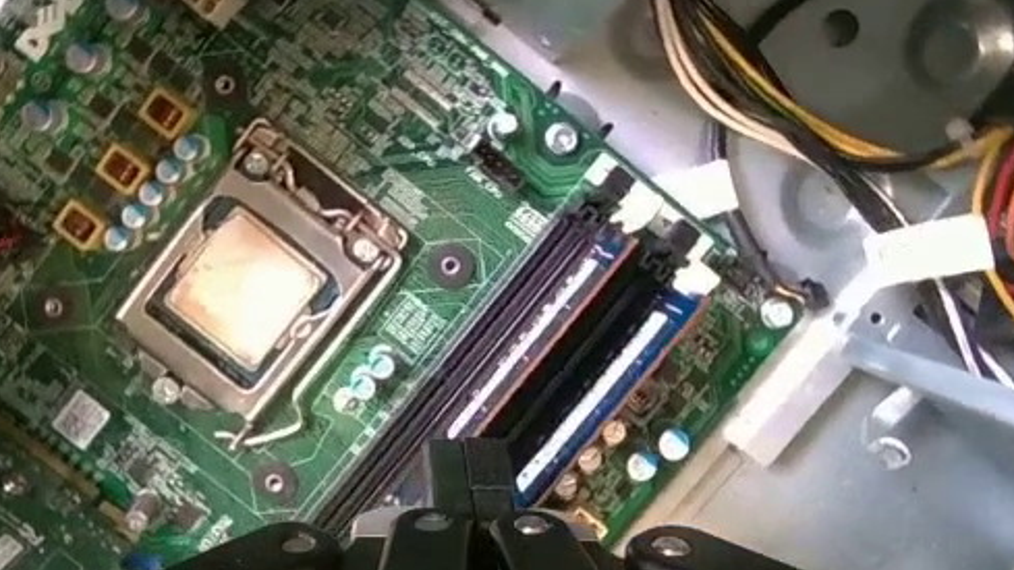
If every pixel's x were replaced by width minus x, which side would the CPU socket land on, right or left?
right
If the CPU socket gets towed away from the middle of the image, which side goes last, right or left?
right
